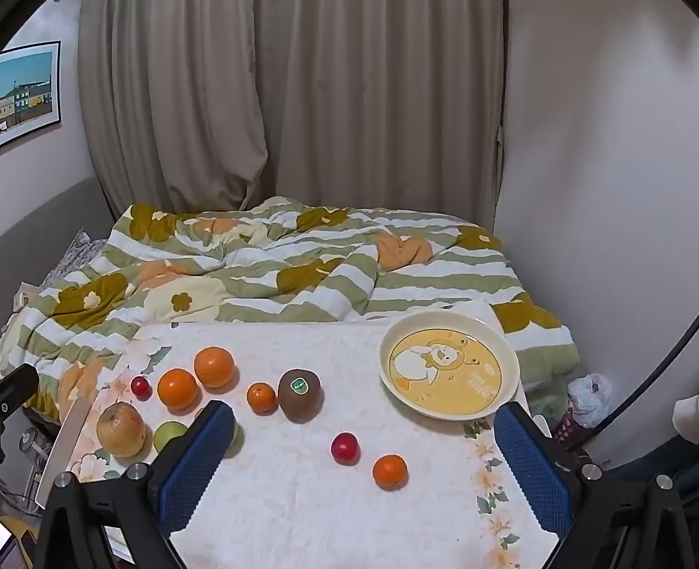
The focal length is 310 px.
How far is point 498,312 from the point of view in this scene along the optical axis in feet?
2.18

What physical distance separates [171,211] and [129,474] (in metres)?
1.70

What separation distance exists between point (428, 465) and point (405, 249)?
81.1 centimetres

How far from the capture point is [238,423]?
34.1 cm

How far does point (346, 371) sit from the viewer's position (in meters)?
0.41

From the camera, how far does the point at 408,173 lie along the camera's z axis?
1.45 m

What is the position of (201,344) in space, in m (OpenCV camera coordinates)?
(-0.245, 0.094, 0.461)

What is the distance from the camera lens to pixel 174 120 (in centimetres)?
115.9

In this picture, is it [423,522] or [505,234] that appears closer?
[423,522]

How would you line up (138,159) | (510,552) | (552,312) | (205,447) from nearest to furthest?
(205,447) → (510,552) → (552,312) → (138,159)

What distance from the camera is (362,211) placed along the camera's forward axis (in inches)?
54.05

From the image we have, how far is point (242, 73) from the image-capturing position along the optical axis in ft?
3.47

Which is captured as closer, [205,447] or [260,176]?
[205,447]

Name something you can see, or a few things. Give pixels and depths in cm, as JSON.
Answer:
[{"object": "striped flowered quilt", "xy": [261, 265], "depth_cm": 97.0}, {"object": "red fruit", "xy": [345, 446], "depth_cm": 29.6}, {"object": "cream plate", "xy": [508, 356], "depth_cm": 38.7}, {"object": "curtain", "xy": [311, 99], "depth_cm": 125.4}, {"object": "floral cloth", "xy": [311, 517], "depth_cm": 24.5}, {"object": "small orange fruit", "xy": [390, 471], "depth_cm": 26.4}]

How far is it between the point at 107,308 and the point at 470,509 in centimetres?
116.6

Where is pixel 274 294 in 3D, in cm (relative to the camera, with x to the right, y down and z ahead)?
(-21.8, 2.5, 87.8)

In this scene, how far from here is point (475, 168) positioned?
1389 millimetres

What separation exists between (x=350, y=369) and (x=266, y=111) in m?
1.32
